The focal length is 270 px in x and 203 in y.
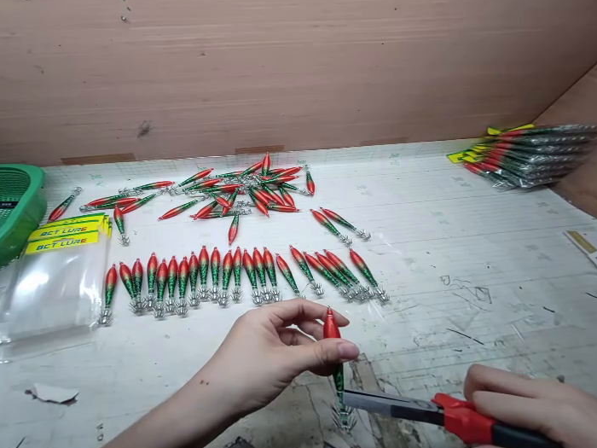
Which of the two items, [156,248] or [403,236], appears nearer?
[156,248]

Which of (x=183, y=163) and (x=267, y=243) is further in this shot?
(x=183, y=163)

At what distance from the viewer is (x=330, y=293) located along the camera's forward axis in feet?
1.241

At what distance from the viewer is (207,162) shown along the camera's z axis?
0.491 meters

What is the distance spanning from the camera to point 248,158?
0.512m

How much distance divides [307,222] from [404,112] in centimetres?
31.1

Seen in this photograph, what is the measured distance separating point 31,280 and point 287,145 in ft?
1.588

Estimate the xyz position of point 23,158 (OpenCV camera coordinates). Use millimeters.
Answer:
(-470, -147, 391)

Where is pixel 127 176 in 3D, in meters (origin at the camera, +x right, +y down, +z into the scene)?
(-0.334, -0.125, 0.478)

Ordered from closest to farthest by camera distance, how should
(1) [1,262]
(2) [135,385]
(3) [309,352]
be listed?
(3) [309,352] → (2) [135,385] → (1) [1,262]

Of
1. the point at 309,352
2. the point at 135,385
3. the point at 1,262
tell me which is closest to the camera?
the point at 309,352

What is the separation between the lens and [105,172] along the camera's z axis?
464 millimetres

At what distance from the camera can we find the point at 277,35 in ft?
0.998

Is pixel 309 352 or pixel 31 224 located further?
pixel 31 224

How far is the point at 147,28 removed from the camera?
262 mm

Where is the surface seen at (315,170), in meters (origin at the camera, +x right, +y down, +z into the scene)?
(0.033, -0.146, 0.543)

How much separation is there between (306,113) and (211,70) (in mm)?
168

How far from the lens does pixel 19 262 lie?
346mm

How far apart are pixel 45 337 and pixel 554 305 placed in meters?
0.657

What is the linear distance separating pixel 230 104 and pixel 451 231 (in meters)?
0.450

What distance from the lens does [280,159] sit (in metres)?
0.526

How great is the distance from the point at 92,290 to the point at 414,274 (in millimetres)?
450

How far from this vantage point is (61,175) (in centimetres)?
44.2
